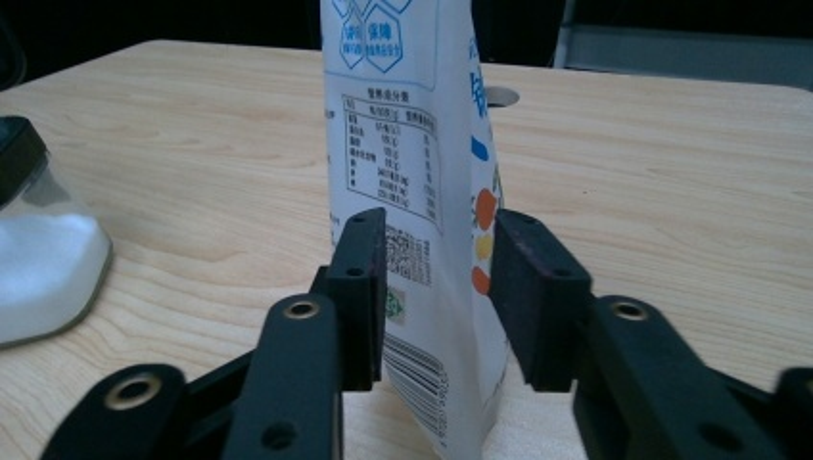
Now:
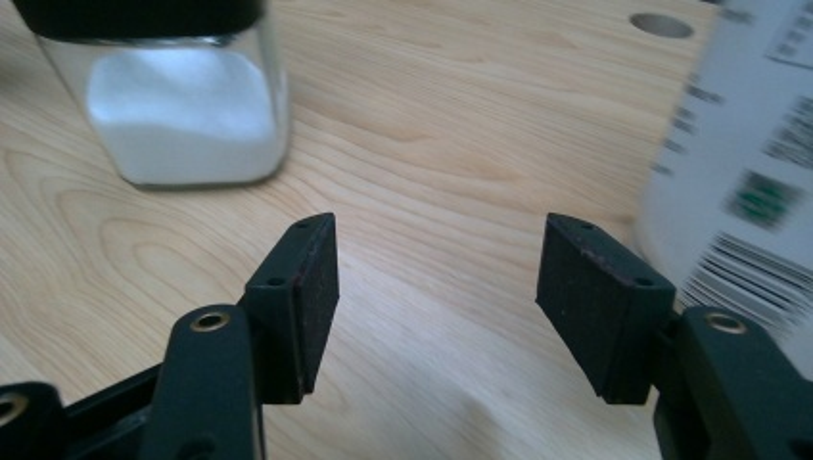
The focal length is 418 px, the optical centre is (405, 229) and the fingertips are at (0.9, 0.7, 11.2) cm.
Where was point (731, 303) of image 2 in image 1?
[413, 390]
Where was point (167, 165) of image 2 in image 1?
out of view
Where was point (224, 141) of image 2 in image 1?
[10, 304]
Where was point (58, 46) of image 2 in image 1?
out of view
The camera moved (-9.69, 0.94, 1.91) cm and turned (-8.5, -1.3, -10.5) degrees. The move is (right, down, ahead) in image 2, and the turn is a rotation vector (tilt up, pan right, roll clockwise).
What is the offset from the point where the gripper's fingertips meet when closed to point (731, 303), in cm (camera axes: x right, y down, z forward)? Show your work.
Match in image 1: (413, 390)
Lens distortion: small
With the camera's turn undone = (413, 390) rotated by (8.5, 1.3, 10.5) degrees = (399, 322)
Disparity in x = 399 - 731 = -332 px
Pixels from centre = 399 - 405 = -6 px
Depth = (focal length * move right - pixels from centre * move ahead) / disparity = (418 * (-9.69) - (-6) * 1.91) / (-332) = (-4050.42 - (-11.46)) / (-332) = -4038.96 / (-332) = 12.2 cm
Right of the camera = (x - centre x) * depth / focal length = (731 - 405) * 12.2 / 418 = 9.5 cm
Down from the camera = (y - centre y) * depth / focal length = (303 - 229) * 12.2 / 418 = 2.2 cm
Offset = (right, down, depth) - fingertips = (9.5, 2.2, 12.2) - (0.9, 0.7, 11.2) = (8.6, 1.5, 1.0) cm
Would closing now pinch that exact spot? no
